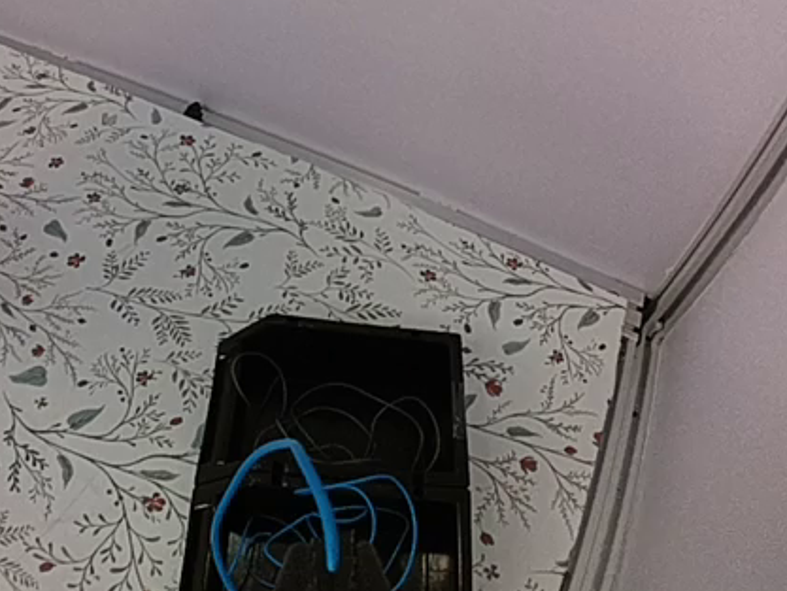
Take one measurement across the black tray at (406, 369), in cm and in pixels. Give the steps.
True span ≈ 17.9 cm
Edges: (211, 399), (462, 403)
Apparent span = √((462 - 211)² + (403 - 399)²) = 251 px
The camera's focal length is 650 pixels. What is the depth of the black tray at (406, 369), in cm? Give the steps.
Distance from the camera = focal length · true span / apparent span = 650 · 17.9 / 251 = 46.4 cm
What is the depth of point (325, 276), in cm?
58.4
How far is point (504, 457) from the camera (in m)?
0.480
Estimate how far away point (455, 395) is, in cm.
42.6
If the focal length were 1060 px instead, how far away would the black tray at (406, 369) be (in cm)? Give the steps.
Distance from the camera = focal length · true span / apparent span = 1060 · 17.9 / 251 = 75.6 cm
